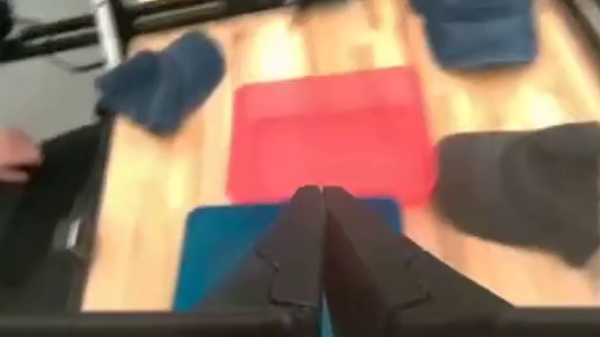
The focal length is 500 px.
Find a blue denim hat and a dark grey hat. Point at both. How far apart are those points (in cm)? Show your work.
Blue denim hat: at (477, 16), depth ≈ 75.0 cm
Dark grey hat: at (518, 189), depth ≈ 59.9 cm
Offset in the image plane ≈ 24.1 cm
Depth offset = 75.0 − 59.9 = 15.1 cm
Distance = √(offset in the image plane² + depth offset²) = √(24.1² + 15.1²) = 28.4 cm
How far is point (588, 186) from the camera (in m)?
0.59
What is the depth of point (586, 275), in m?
0.54
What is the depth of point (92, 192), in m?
0.74
